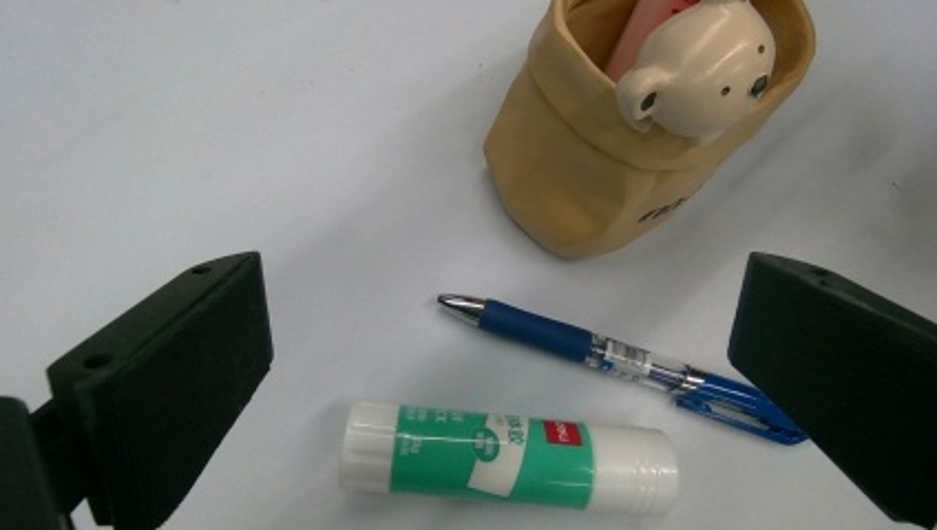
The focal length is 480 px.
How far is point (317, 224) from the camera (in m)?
0.178
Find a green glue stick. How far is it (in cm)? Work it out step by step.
Position in the image: (420, 449)
Edges: (344, 445), (677, 473)
Apparent size = sqrt((677 - 344)^2 + (473 - 445)^2) = 334 px
Real size: about 9.5 cm
Depth = focal length * real size / apparent size = 480 * 9.5 / 334 = 13.7 cm
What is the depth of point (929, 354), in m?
0.062
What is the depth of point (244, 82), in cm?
19.6
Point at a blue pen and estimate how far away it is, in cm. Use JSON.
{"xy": [730, 403], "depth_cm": 16.4}
